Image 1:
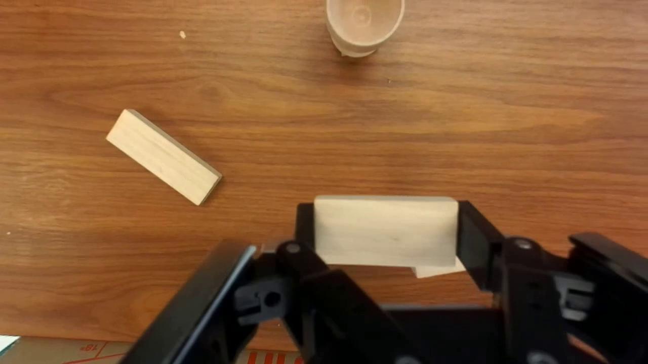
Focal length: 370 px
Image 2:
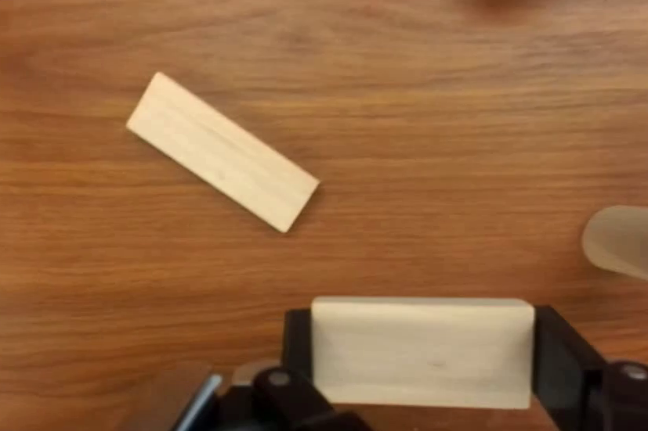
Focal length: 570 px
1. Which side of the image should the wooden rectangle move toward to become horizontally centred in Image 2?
right
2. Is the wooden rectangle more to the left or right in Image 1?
left
